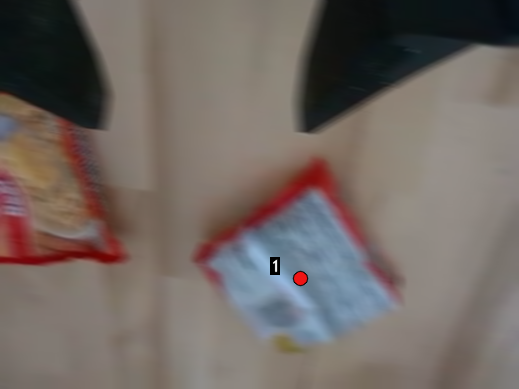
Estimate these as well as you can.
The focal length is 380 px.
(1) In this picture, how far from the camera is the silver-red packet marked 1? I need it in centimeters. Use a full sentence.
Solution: The silver-red packet marked 1 has a depth from the camera of 25.1 centimeters.
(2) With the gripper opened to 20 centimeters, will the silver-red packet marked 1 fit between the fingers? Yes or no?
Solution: Yes
